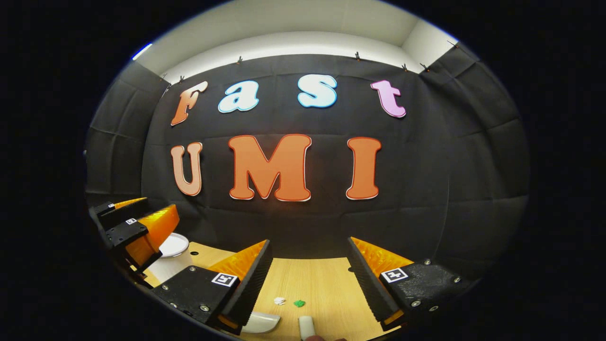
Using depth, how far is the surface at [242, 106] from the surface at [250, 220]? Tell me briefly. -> About 48.9cm, straight-line.
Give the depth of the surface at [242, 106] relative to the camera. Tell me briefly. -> The camera is 50.0cm from the surface at [242, 106].
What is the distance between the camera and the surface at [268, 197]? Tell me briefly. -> The depth is 47.9cm.
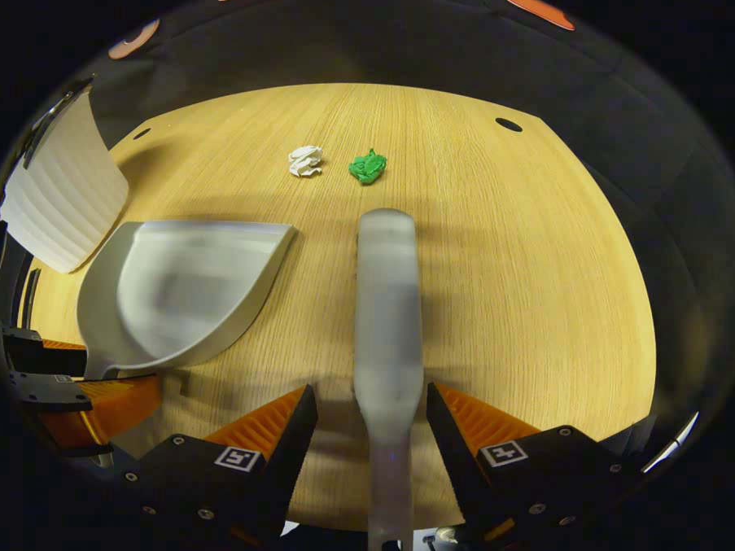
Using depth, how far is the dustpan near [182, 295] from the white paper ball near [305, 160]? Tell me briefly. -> About 19.1cm, straight-line.
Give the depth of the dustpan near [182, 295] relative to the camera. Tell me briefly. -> The camera is 18.4cm from the dustpan near [182, 295].
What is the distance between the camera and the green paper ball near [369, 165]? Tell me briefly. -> The depth is 23.8cm.
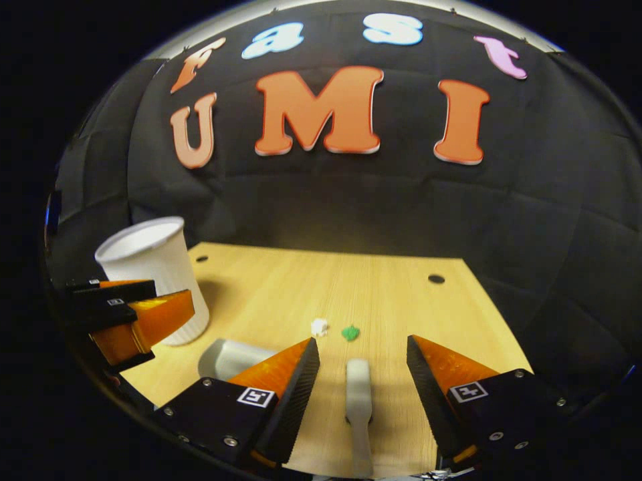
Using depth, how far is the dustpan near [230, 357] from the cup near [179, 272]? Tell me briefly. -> About 17.4cm, straight-line.
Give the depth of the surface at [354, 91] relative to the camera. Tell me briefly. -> The camera is 33.2cm from the surface at [354, 91].
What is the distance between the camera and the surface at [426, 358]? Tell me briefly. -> The depth is 9.3cm.
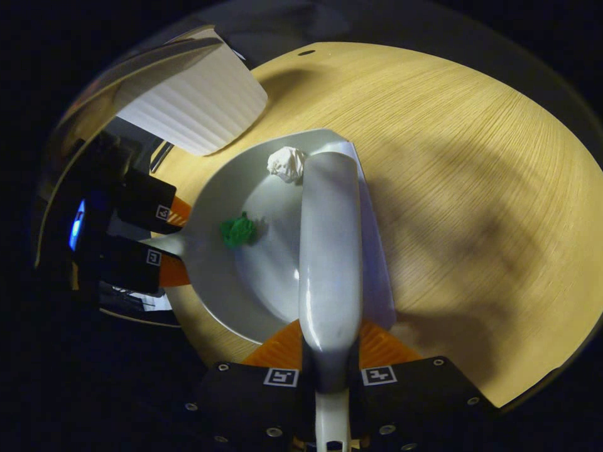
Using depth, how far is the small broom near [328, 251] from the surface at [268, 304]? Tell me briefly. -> About 12.3cm, straight-line.
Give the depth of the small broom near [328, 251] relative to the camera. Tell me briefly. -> The camera is 10.1cm from the small broom near [328, 251].
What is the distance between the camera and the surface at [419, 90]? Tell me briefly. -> The depth is 16.9cm.
